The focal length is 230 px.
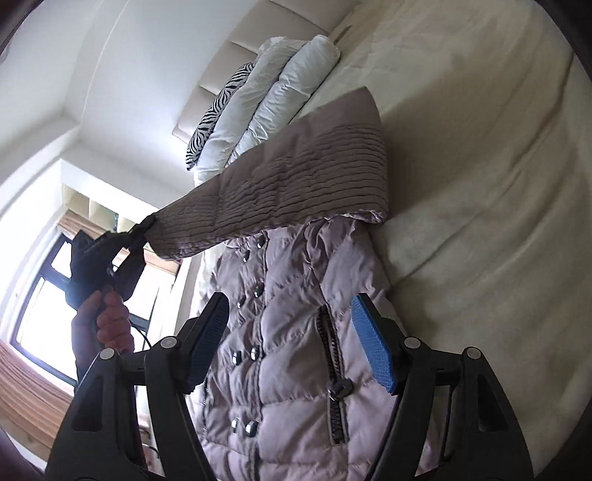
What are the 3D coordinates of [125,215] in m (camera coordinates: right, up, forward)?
(-1.658, 0.219, 1.872)

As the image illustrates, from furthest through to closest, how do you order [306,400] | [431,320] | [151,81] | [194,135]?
1. [151,81]
2. [194,135]
3. [306,400]
4. [431,320]

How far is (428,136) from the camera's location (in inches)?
8.04

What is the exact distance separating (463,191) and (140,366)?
9.37 inches

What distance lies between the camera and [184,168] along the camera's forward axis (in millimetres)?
2008

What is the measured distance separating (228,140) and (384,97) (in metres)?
0.75

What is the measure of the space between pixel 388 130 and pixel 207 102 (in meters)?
1.68

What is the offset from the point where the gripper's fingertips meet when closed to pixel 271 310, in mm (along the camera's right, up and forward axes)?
(-24, -60, 156)

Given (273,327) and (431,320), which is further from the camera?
(273,327)

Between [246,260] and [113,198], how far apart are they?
210.3 cm

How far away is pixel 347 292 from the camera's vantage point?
20.9 centimetres

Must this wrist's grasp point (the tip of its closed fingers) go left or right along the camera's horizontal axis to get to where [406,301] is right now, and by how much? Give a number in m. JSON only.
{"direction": "right", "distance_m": 0.095}

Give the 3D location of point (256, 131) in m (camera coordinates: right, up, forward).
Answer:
(-0.129, 0.426, 0.840)

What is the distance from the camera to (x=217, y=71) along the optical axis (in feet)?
4.29

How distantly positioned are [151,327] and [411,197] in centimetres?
253.5

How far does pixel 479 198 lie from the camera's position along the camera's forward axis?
13.4 cm

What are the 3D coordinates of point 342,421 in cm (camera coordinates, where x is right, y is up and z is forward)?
(4.6, -15.8, 14.3)

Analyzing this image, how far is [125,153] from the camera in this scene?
179.1cm

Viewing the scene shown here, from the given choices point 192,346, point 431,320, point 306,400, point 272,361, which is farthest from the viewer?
point 272,361

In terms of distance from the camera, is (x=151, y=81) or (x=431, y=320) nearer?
(x=431, y=320)

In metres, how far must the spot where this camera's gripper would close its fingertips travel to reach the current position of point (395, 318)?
0.10

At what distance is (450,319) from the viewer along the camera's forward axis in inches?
4.92

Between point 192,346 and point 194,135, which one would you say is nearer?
point 192,346

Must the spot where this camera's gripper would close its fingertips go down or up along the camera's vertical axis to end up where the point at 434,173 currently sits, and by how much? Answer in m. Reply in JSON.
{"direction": "up", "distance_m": 0.098}

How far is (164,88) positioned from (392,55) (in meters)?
1.93

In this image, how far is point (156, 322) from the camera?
200.3cm

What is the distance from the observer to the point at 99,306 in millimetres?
218
